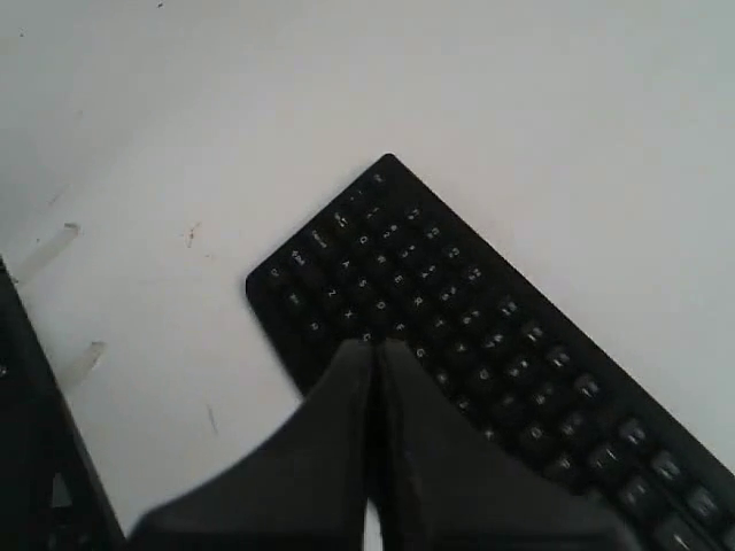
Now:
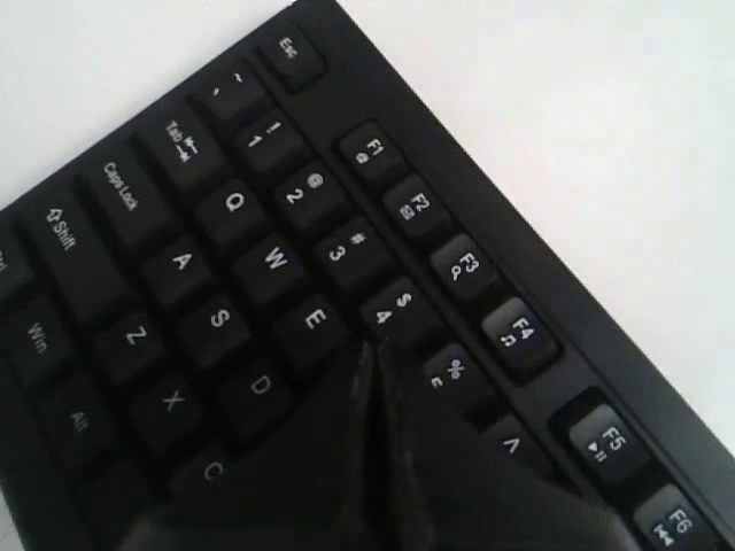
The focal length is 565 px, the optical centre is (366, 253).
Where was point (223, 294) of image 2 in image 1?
[362, 274]
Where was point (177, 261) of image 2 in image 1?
[344, 264]
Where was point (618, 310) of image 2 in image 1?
[520, 265]
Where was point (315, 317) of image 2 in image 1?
[398, 278]
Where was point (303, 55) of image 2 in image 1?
[384, 181]
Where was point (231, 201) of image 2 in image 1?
[362, 239]
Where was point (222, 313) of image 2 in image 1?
[363, 281]
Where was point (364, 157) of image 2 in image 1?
[412, 217]
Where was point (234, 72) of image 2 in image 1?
[358, 190]
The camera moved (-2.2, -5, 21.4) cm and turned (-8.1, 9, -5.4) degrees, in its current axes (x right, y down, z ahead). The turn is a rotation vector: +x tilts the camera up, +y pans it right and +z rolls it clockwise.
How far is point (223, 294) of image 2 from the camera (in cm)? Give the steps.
In image 1: (362, 274)
Lens distortion: small
With the camera's turn undone = (362, 274) rotated by (8.1, -9, 5.4) degrees = (274, 189)
Disparity in y = 189 - 294 = -105 px
Pixels from centre = 189 - 253 = -64 px
Depth = (focal length * move down - pixels from centre * move ahead) / disparity = (565 * (-5) - (-64) * 21.4) / (-105) = (-2825 - (-1369.6)) / (-105) = -1455.4 / (-105) = 13.9 cm
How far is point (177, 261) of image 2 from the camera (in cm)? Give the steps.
In image 1: (344, 264)
Lens distortion: small
With the camera's turn undone = (344, 264) rotated by (8.1, -9, 5.4) degrees = (256, 177)
Disparity in y = 177 - 261 = -84 px
Pixels from centre = 177 - 253 = -76 px
Depth = (focal length * move down - pixels from centre * move ahead) / disparity = (565 * (-5) - (-76) * 21.4) / (-84) = (-2825 - (-1626.4)) / (-84) = -1198.6 / (-84) = 14.3 cm
